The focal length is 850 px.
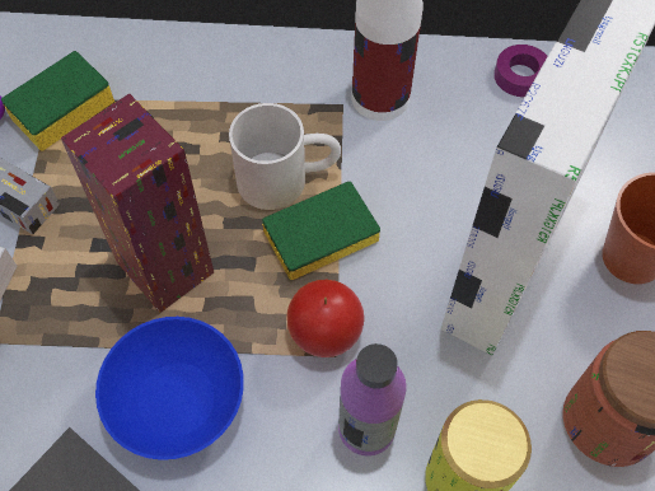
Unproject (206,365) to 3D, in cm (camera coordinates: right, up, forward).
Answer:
(-11.2, -11.1, 78.2)

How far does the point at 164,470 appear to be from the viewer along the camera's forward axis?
29.43 inches

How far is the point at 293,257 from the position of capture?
0.819m

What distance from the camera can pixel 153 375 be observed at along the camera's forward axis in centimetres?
78.2

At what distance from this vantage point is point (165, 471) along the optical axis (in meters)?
0.747

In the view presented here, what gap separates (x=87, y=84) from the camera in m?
0.906

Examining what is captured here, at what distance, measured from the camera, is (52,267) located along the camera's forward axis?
83.9 cm

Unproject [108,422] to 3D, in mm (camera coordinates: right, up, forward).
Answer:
(-188, -152, 726)

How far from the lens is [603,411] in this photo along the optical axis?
678 millimetres

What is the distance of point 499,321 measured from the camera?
73.9 cm

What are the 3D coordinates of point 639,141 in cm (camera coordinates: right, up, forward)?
(32.8, 11.0, 91.7)

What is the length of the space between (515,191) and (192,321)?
12.93 inches

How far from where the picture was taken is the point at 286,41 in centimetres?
98.4

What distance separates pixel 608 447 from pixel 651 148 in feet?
1.153
